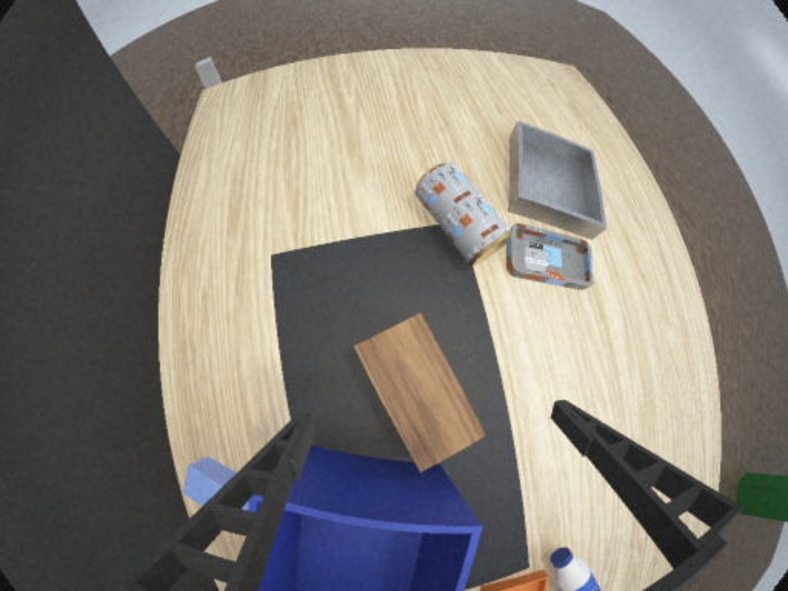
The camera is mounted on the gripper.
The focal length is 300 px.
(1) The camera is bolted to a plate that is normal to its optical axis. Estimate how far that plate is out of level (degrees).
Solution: 16
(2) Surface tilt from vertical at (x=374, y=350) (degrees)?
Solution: 90
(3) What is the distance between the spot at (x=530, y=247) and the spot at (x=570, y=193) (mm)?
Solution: 143
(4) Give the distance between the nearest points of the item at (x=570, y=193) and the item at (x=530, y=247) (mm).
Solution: 19
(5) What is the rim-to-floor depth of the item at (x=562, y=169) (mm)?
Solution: 33
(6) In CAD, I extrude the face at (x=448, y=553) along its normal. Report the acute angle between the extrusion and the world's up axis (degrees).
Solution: 90
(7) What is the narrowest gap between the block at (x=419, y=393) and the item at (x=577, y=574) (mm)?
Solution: 246
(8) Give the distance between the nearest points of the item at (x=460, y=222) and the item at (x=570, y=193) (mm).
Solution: 49
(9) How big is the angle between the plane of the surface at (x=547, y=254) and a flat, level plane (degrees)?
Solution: 0
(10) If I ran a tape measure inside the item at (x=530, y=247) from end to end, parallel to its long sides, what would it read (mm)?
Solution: 119
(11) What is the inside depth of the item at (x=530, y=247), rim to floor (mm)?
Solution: 12
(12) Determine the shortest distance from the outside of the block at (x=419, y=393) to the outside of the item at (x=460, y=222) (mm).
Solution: 94
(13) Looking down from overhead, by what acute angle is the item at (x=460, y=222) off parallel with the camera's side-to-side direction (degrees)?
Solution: 57
